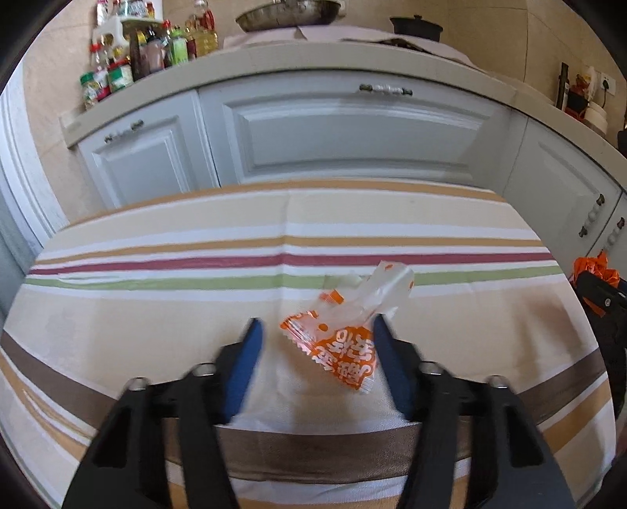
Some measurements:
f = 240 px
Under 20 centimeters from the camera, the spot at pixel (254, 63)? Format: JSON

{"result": false}

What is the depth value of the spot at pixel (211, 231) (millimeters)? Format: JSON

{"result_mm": 202}

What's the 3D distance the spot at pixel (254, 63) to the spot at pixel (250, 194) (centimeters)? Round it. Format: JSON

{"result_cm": 32}

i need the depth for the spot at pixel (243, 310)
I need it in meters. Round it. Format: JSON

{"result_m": 0.15}

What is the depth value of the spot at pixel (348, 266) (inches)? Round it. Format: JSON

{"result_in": 7}

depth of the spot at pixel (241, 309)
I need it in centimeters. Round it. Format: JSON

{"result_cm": 15}

